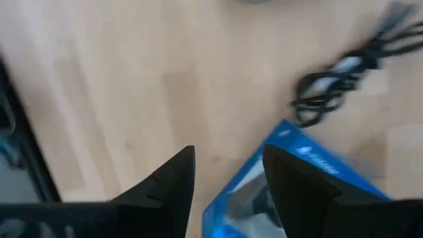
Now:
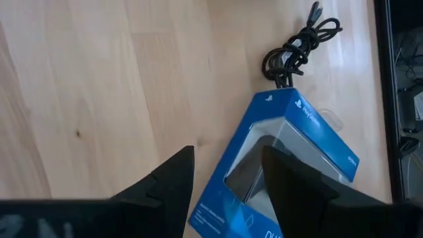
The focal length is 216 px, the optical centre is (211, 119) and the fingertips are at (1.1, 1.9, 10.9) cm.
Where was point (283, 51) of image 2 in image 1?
[320, 78]
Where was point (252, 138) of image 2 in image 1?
[258, 168]
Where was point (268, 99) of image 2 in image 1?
[283, 133]
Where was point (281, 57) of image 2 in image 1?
[317, 85]
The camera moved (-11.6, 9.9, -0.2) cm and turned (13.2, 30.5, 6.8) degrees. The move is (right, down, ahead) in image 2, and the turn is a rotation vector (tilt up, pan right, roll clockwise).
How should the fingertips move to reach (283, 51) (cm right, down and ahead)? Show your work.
Same point in image 1: (320, 78)
Lens distortion: small
With the camera's turn undone = (320, 78) rotated by (-13.2, -30.5, -6.8) degrees = (194, 126)
Parallax in x = 194 - 283 = -89 px
Pixels from centre = 194 - 211 = -17 px
Depth = (focal length · move right - pixels from centre · move ahead) / parallax = (216 · (-11.6) - (-17) · (-0.2)) / (-89) = (-2505.6 - 3.4) / (-89) = -2509 / (-89) = 28.2 cm
Right of the camera = (x - centre x) · depth / focal length = (283 - 211) · 28.2 / 216 = 9.4 cm
Down from the camera = (y - centre y) · depth / focal length = (51 - 119) · 28.2 / 216 = -8.9 cm
Offset = (right, down, depth) - fingertips = (9.4, -8.9, 28.2) - (1.1, 1.9, 10.9) = (8.3, -10.8, 17.3) cm
Between the fingers? no
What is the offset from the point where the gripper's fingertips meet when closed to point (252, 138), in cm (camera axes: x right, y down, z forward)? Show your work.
Same point in image 1: (258, 168)
Lens distortion: small
With the camera's turn undone = (258, 168) rotated by (-13.2, -30.5, -6.8) degrees = (148, 228)
Parallax in x = 148 - 252 = -104 px
Pixels from centre = 148 - 211 = -63 px
Depth = (focal length · move right - pixels from centre · move ahead) / parallax = (216 · (-11.6) - (-63) · (-0.2)) / (-104) = (-2505.6 - 12.6) / (-104) = -2518.2 / (-104) = 24.2 cm
Right of the camera = (x - centre x) · depth / focal length = (252 - 211) · 24.2 / 216 = 4.6 cm
Down from the camera = (y - centre y) · depth / focal length = (138 - 119) · 24.2 / 216 = 2.1 cm
Offset = (right, down, depth) - fingertips = (4.6, 2.1, 24.2) - (1.1, 1.9, 10.9) = (3.5, 0.2, 13.3) cm
Between the fingers? no
